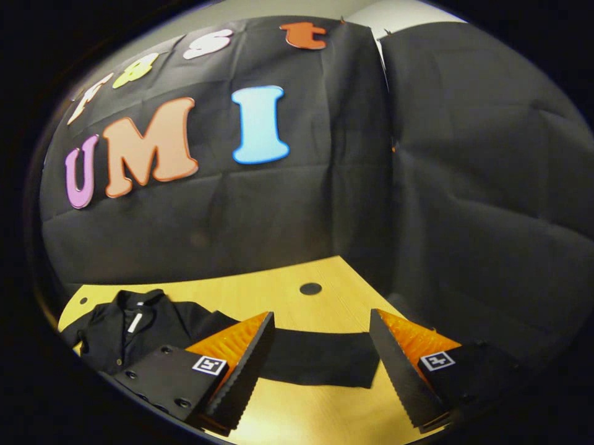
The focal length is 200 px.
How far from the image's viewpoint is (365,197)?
0.670 metres

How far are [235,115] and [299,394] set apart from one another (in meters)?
0.721

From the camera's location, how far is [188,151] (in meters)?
0.508

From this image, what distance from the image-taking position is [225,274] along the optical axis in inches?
23.28

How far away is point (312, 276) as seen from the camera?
1.635 feet

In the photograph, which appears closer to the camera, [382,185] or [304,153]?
[304,153]

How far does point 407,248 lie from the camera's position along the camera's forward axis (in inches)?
28.76

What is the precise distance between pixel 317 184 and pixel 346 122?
0.280m

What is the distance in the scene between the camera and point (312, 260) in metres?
0.644

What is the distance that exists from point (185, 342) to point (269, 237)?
410mm

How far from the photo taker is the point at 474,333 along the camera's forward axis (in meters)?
0.396

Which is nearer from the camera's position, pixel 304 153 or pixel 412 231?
pixel 304 153

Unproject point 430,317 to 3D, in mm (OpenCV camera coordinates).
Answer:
(537, 427, 611)

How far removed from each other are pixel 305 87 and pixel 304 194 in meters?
0.436

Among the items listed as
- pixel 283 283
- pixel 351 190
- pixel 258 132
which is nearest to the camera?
pixel 283 283

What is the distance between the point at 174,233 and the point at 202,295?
239mm

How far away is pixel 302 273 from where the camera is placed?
520 mm

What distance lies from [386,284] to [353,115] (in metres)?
0.804

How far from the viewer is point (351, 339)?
0.266m

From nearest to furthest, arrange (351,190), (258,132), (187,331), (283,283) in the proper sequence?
(187,331) < (283,283) < (258,132) < (351,190)

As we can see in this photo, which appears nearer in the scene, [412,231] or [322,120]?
[322,120]

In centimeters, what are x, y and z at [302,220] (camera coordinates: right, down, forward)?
(1.6, -0.7, 61.3)

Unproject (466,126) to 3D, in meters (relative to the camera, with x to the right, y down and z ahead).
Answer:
(0.505, -0.365, 0.400)
